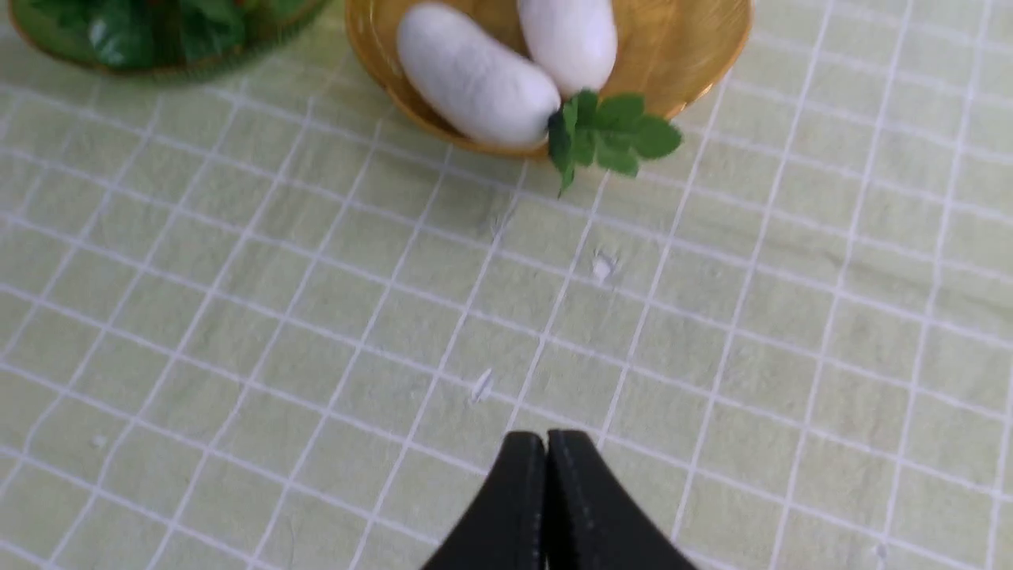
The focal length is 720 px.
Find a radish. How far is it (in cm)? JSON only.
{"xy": [487, 89], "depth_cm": 40.2}
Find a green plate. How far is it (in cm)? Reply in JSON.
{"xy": [65, 44], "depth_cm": 47.1}
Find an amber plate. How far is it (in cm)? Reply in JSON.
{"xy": [684, 36], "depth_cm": 47.3}
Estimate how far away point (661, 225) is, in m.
0.43
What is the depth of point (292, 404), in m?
0.40
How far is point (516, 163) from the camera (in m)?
0.45
